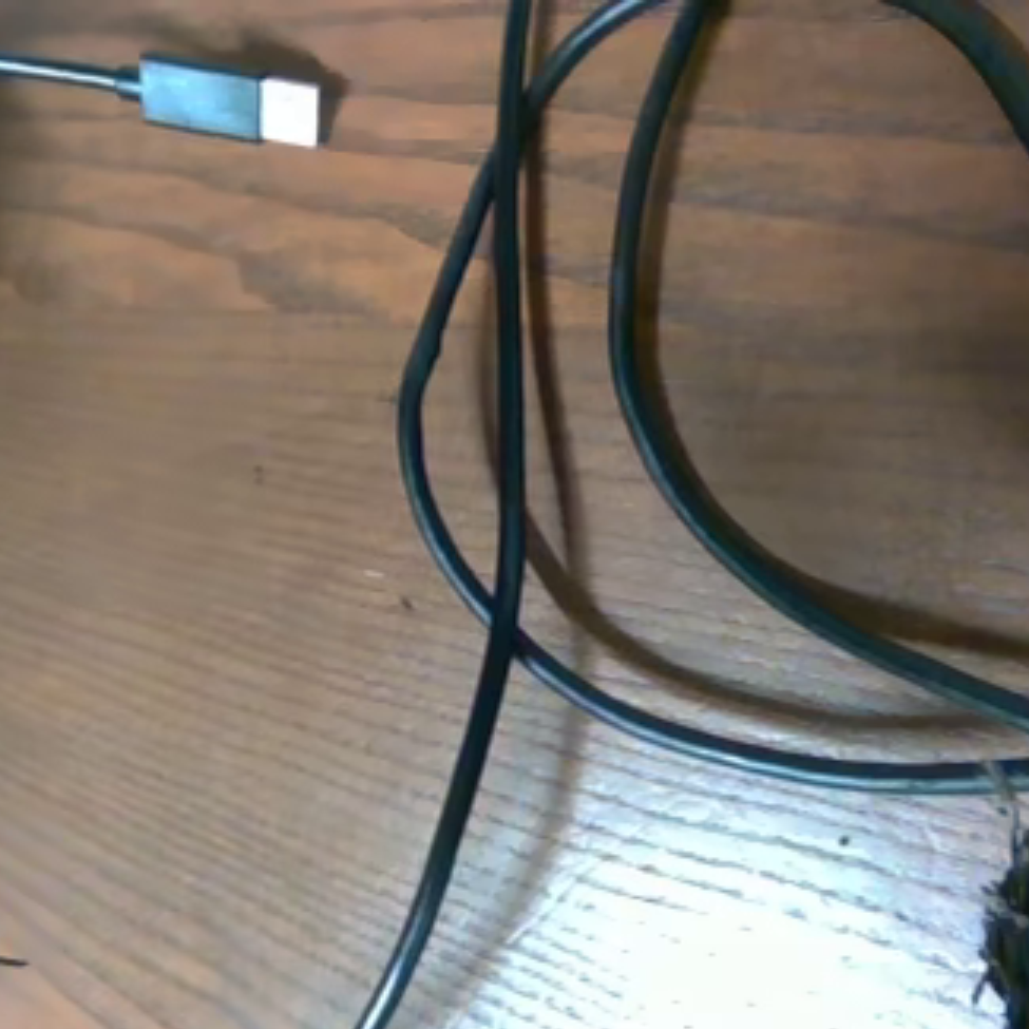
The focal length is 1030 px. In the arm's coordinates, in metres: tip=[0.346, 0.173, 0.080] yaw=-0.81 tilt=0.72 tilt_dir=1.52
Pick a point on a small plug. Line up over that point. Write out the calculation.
Small plug: pixel (261, 109)
Spot straight below the gripper: (737, 805)
Gap right in the picture ≈ -0.103 m
Gap up in the picture ≈ 0.145 m
Picture right, in the arm's axes = (cos(yaw), sin(yaw)) = (cos(-0.81), sin(-0.81)) = (0.689, -0.724)
Picture up, in the arm's axes = (-sin(yaw), cos(yaw)) = (0.724, 0.689)
Move = gap right × picture right + gap up × picture up = -0.103 × (0.689, -0.724) + 0.145 × (0.724, 0.689) = (0.034, 0.174) m
Goal = tip + move = (0.346, 0.173) + (0.034, 0.174) = (0.380, 0.347) m
Length of the move = √(0.034² + 0.174²) = 0.177 m
Lined up before the move (within 0.02 m)? 0.177 ≥ 0.02, so no
